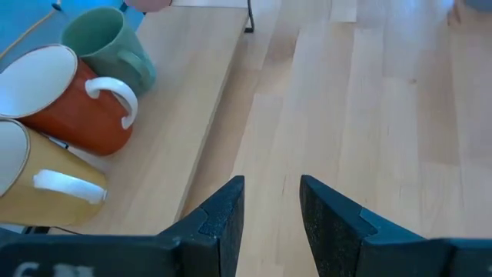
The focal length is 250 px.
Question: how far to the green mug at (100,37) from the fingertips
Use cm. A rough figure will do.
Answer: 35 centimeters

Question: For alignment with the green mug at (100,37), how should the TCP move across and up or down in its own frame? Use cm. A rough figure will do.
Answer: 21 centimeters left, 7 centimeters up

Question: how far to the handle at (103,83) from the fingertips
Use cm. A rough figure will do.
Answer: 23 centimeters

